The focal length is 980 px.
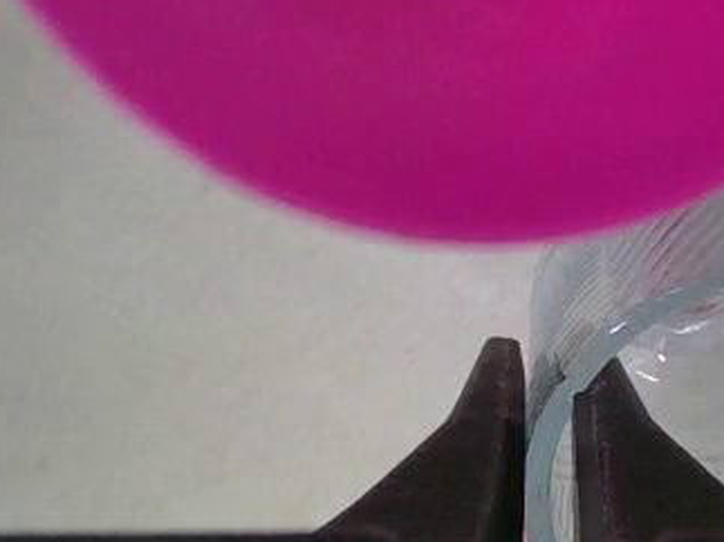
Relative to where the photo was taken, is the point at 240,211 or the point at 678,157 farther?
the point at 240,211

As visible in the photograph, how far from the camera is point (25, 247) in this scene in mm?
288

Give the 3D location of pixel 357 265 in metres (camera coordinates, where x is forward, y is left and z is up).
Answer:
(0.272, 0.000, 0.002)

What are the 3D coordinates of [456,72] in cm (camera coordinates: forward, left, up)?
(9.6, -0.9, 2.0)

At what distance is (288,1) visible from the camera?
0.099m

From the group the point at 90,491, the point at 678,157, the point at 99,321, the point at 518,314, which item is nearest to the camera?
the point at 678,157

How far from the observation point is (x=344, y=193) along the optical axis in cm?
8.7

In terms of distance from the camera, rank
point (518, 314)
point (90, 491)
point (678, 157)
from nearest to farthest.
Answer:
1. point (678, 157)
2. point (518, 314)
3. point (90, 491)

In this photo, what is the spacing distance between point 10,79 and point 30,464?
0.385 feet

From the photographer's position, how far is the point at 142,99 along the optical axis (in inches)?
3.45

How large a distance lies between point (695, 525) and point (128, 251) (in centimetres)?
22.6

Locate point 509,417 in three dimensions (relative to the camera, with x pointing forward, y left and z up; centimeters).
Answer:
(10.6, -1.6, -1.6)

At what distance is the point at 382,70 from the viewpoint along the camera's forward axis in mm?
97

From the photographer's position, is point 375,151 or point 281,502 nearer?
point 375,151

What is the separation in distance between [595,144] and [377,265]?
18.5cm

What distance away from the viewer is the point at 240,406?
29.6cm

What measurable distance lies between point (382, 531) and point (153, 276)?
21.4 centimetres

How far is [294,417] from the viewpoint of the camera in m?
0.294

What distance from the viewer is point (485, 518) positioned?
8.1cm

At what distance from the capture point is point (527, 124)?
0.298 ft

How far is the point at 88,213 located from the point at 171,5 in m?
0.195

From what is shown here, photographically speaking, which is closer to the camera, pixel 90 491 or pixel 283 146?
pixel 283 146

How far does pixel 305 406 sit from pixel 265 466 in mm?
25
